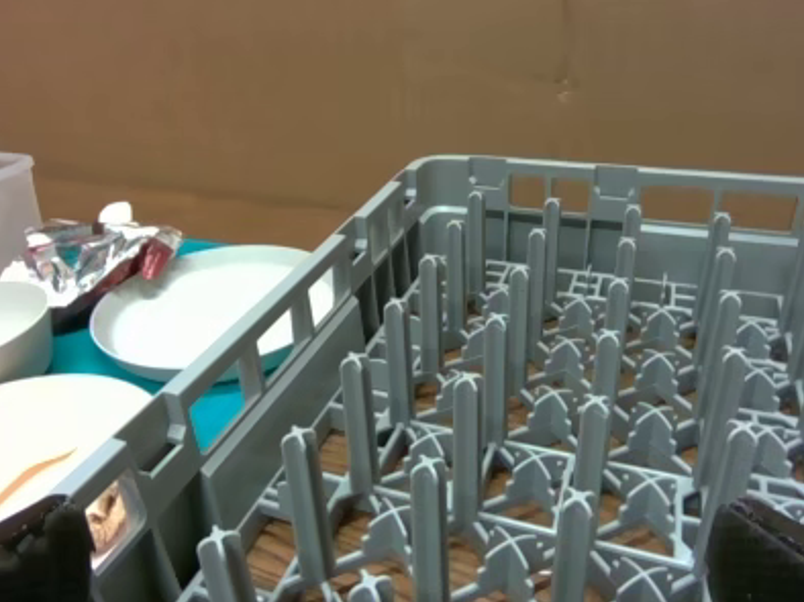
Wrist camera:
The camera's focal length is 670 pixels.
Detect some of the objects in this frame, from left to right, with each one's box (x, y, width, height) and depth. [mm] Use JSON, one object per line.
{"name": "crumpled silver foil wrapper", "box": [2, 220, 180, 88], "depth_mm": 532}
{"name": "white plate", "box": [90, 245, 245, 137], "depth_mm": 497}

